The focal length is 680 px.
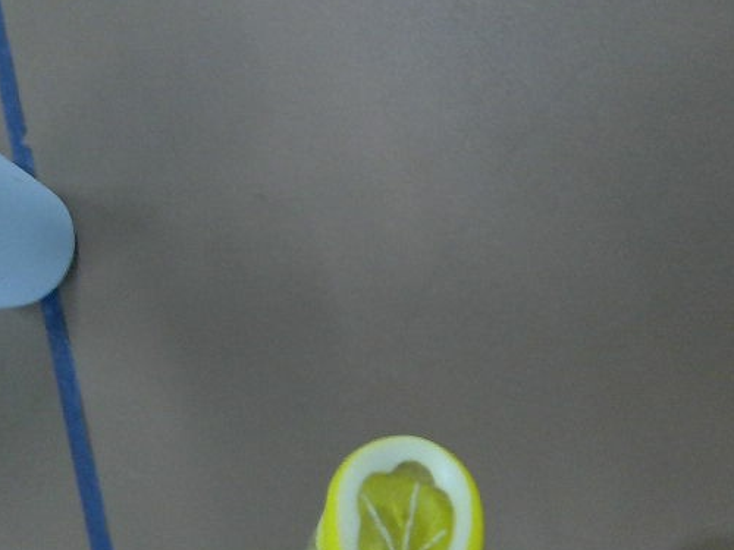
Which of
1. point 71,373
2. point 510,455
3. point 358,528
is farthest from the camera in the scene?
point 71,373

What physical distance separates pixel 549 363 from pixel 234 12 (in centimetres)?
21.2

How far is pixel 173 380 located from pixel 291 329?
0.186ft

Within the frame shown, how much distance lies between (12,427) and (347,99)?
21.0 centimetres

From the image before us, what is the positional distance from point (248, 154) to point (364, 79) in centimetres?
6.2

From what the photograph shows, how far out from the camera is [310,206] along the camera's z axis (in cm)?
29.9

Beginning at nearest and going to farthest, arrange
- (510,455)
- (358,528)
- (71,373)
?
(358,528)
(510,455)
(71,373)

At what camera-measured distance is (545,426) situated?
0.278 meters

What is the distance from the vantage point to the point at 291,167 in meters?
0.302

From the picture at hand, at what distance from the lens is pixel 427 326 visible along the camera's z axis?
0.287m

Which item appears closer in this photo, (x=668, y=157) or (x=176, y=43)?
(x=668, y=157)

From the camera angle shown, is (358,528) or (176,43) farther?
(176,43)

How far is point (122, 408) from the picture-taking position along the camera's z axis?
11.65 inches

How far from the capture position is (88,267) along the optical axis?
0.306 meters

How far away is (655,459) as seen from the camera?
0.893 ft

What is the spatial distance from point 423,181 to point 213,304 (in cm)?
10.7

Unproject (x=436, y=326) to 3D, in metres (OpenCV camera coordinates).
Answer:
(0.029, 0.022, 0.287)

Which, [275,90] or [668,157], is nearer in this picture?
[668,157]

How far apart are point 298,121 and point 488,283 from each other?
0.364 ft

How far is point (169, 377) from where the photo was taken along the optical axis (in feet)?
0.969

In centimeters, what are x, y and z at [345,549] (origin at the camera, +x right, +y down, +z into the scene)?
(-0.5, 5.8, 14.5)

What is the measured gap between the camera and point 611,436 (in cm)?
27.5

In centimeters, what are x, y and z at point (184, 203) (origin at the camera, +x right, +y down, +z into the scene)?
(-8.3, -3.3, 30.5)
